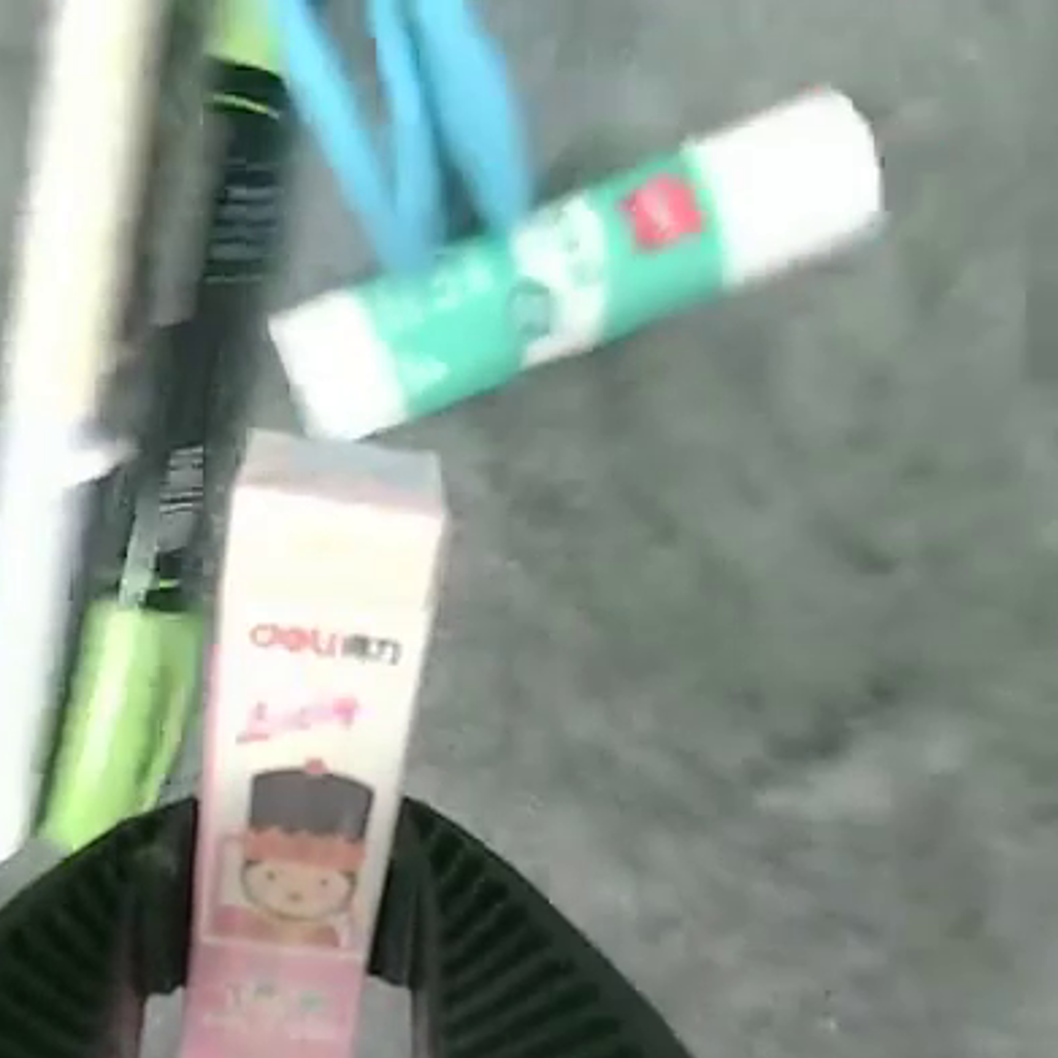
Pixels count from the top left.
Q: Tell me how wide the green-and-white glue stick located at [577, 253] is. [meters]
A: 0.019
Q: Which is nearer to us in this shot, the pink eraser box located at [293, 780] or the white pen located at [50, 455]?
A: pink eraser box
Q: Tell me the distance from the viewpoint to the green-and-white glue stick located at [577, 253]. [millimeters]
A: 158
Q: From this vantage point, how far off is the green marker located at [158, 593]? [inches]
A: 7.0
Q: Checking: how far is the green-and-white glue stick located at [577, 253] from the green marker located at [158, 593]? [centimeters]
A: 7.4
